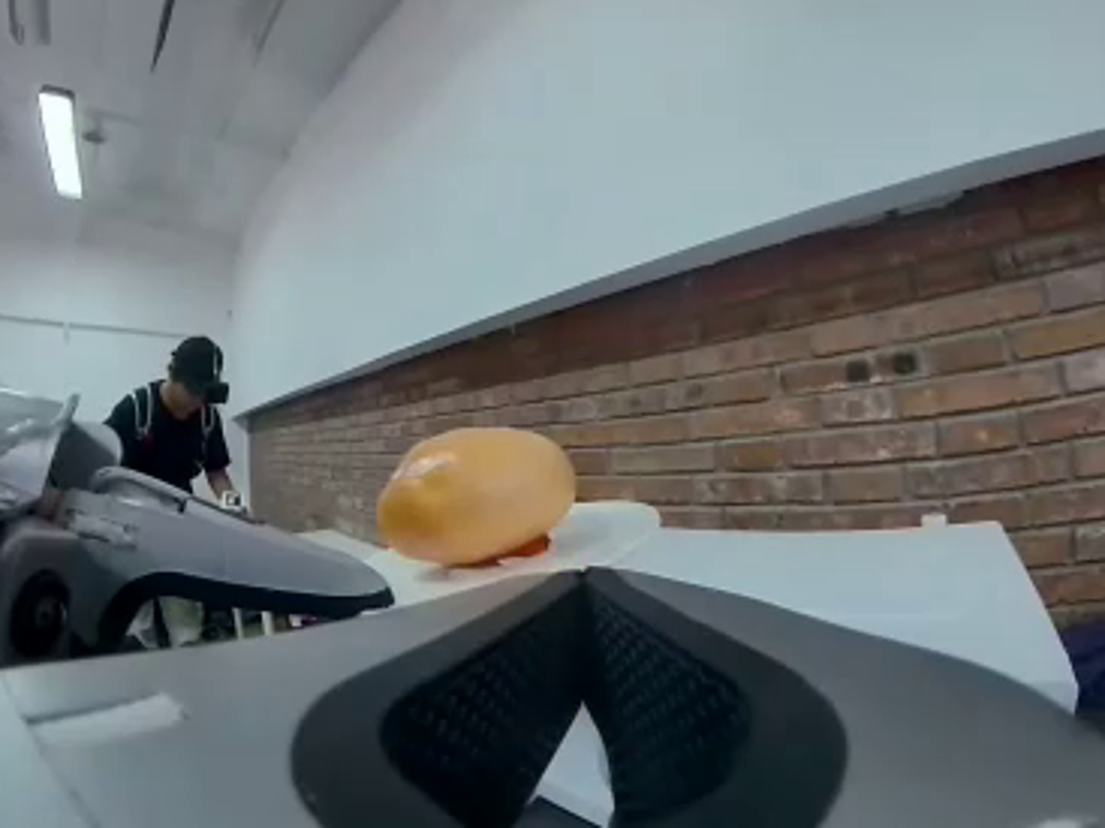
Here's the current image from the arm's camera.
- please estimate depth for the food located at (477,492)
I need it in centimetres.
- approximately 18.2 cm
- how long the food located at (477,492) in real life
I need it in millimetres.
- approximately 90 mm
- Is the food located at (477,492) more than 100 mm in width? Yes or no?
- no
